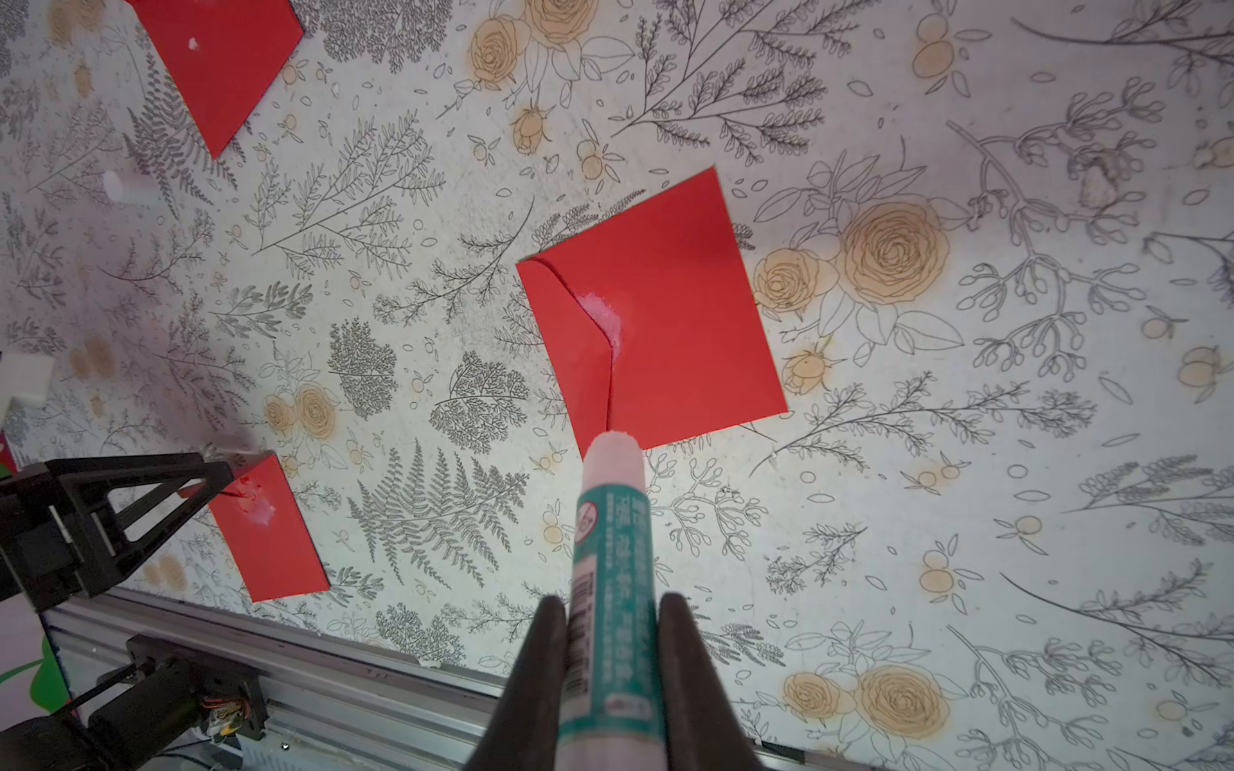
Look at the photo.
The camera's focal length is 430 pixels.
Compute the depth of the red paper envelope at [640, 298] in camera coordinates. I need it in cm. 20.5 cm
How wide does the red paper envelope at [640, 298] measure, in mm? 103 mm
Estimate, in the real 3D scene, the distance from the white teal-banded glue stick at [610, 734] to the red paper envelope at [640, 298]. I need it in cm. 16.5 cm
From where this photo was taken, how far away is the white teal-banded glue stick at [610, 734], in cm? 6.3 cm
